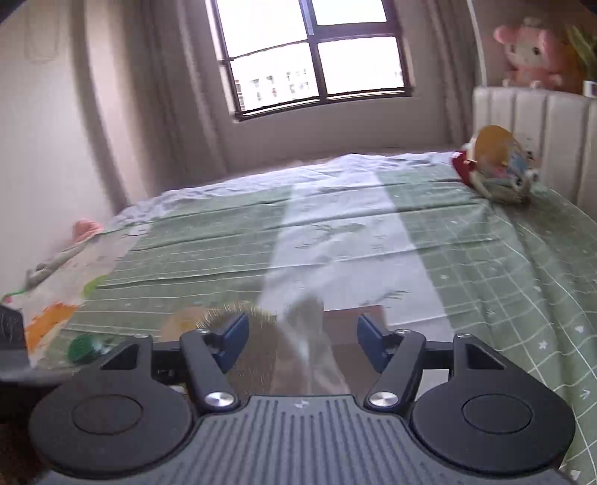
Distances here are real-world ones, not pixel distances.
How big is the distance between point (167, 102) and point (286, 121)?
3.183ft

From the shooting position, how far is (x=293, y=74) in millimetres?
1794

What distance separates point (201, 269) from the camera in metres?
0.607

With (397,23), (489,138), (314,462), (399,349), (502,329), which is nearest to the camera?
(314,462)

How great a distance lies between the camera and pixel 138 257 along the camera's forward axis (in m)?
0.739

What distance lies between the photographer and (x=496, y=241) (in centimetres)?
46.9

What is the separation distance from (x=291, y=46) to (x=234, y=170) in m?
1.098

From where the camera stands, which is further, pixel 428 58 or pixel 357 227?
pixel 428 58

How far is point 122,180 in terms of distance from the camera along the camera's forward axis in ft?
4.695

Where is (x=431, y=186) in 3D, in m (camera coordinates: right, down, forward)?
(0.396, -0.201, 0.770)

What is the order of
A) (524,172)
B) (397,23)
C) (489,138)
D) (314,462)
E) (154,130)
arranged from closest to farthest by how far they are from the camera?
1. (314,462)
2. (524,172)
3. (489,138)
4. (397,23)
5. (154,130)

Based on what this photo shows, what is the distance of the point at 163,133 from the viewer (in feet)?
6.230

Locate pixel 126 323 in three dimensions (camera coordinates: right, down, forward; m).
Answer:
(-0.359, 0.146, 0.472)

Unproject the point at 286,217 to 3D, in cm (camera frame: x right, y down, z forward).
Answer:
(-4.5, -9.5, 75.9)

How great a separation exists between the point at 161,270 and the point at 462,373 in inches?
27.78

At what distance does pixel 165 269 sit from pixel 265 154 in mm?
1624

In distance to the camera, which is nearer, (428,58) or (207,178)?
(428,58)

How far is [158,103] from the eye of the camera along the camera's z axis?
1779 mm

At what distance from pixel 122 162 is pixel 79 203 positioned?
1.304ft

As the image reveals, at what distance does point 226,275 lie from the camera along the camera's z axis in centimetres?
56.4

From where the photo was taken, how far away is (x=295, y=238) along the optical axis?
2.119ft

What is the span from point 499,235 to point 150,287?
30.89 inches

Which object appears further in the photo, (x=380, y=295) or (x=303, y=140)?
(x=303, y=140)
